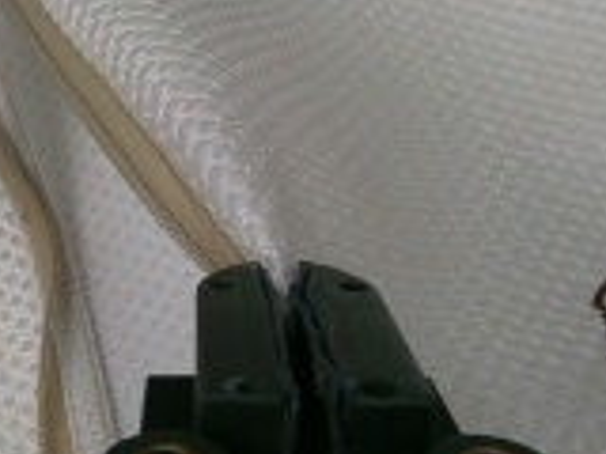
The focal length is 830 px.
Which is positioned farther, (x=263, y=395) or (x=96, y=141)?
(x=96, y=141)

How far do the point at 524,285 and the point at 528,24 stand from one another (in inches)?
2.84

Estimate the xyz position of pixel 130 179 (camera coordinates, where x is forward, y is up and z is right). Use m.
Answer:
(0.158, 0.009, -0.034)

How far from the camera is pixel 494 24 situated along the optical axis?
21.3cm

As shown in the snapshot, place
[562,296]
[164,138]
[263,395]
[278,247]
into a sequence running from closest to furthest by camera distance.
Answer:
[263,395] < [278,247] < [164,138] < [562,296]

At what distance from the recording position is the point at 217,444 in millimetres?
74

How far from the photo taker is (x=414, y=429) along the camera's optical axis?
75 mm

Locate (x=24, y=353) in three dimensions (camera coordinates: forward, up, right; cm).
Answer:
(16.1, -2.6, -5.7)

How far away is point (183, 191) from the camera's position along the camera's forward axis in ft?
0.480

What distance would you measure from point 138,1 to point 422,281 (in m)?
0.083

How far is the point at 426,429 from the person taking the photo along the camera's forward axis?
75 mm

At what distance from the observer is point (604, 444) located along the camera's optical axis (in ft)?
0.508

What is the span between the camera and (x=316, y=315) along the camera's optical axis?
94mm

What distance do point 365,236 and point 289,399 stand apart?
3.91 inches

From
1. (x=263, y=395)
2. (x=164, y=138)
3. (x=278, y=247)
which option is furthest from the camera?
(x=164, y=138)

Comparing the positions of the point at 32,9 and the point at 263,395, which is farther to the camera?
the point at 32,9

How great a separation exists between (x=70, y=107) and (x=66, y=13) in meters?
0.020

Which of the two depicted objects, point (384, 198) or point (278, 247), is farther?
point (384, 198)

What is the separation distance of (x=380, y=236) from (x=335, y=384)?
0.326ft

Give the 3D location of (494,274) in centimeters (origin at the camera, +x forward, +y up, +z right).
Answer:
(17.7, -1.0, 3.9)

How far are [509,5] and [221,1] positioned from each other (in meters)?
0.073

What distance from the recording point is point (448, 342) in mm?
168

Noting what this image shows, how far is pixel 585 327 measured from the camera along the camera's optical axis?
0.567 ft
